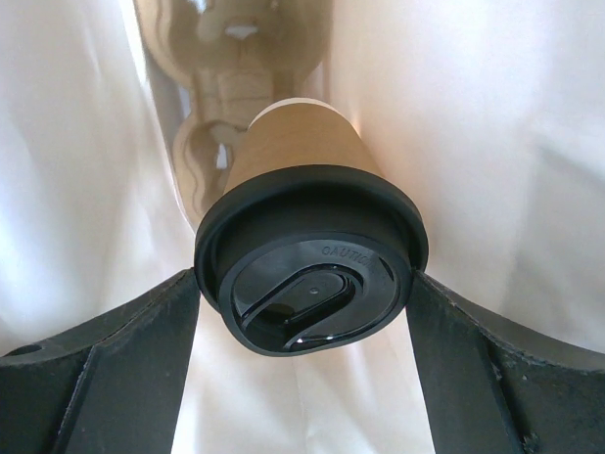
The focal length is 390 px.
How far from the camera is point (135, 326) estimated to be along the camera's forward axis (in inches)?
3.61

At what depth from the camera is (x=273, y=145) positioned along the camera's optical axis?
0.159 m

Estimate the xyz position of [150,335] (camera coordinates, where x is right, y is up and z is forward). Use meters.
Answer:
(-0.039, -0.028, 0.099)

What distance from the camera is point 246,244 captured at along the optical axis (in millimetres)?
121

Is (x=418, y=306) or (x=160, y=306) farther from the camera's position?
(x=418, y=306)

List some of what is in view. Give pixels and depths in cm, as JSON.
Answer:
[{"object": "takeout coffee", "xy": [304, 146], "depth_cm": 14.8}]

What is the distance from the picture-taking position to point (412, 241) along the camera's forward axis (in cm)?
13.7

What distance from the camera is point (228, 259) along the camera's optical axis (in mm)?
125

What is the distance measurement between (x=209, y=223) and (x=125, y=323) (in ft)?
0.149

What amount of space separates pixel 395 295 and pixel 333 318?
2.5cm

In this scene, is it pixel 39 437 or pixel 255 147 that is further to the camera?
pixel 255 147

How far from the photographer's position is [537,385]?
0.208 ft

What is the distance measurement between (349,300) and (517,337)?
0.064 m

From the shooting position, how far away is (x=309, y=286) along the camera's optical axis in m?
0.134

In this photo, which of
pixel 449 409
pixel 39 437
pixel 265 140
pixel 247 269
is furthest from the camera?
pixel 265 140

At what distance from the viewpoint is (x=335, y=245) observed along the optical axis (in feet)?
0.390

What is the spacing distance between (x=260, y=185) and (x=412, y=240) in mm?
57

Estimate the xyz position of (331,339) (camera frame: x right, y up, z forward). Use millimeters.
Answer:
(11, -44, 150)
